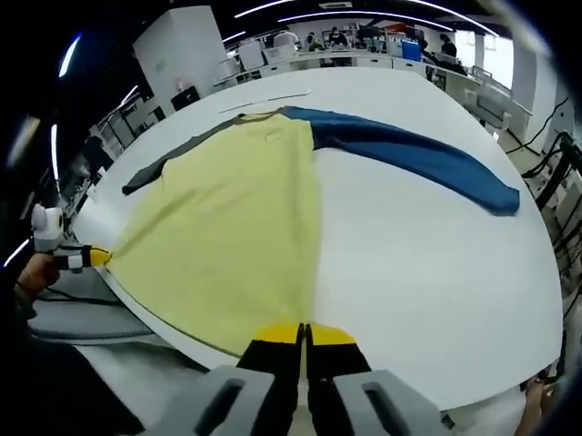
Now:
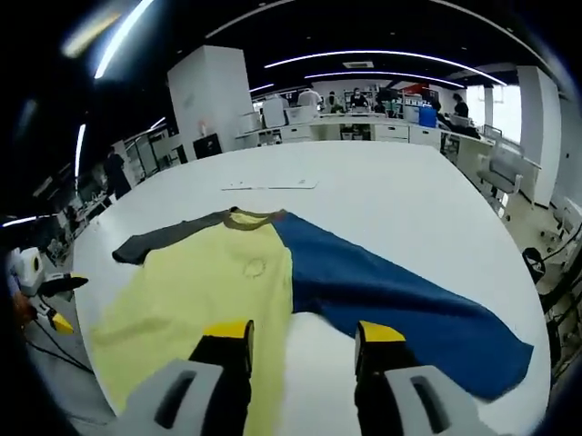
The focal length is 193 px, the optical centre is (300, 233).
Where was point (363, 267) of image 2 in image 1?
[364, 121]
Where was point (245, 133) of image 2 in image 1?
[224, 80]
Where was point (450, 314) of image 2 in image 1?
[442, 151]
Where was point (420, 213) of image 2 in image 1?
[404, 103]
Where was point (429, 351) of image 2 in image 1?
[432, 170]
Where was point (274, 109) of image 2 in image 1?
[251, 52]
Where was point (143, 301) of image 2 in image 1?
[165, 196]
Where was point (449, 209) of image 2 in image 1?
[430, 104]
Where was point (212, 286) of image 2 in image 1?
[238, 155]
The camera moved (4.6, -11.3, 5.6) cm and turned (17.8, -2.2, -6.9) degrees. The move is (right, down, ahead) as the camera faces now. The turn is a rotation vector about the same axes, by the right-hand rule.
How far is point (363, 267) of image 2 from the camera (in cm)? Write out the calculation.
In image 1: (364, 121)
Lens distortion: too large to triangulate
Depth ≈ 21.6 cm
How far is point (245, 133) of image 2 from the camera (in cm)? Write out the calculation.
In image 1: (224, 80)
Lens distortion: too large to triangulate
Depth ≈ 230.2 cm
